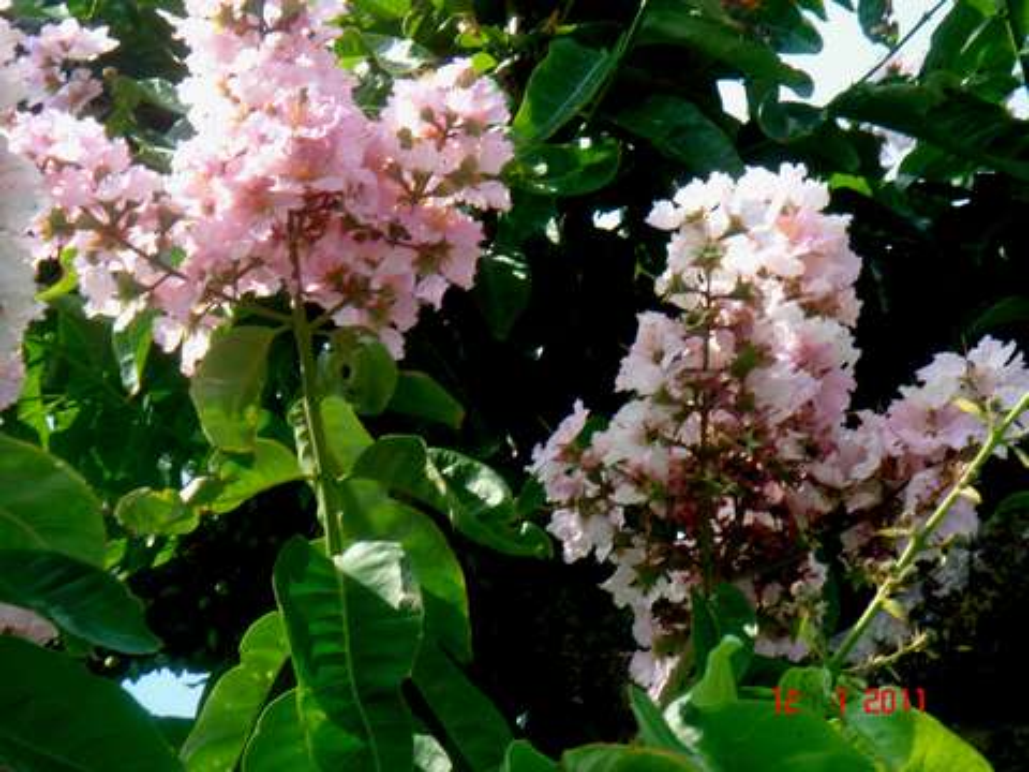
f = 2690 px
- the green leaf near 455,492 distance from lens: 1.47 m
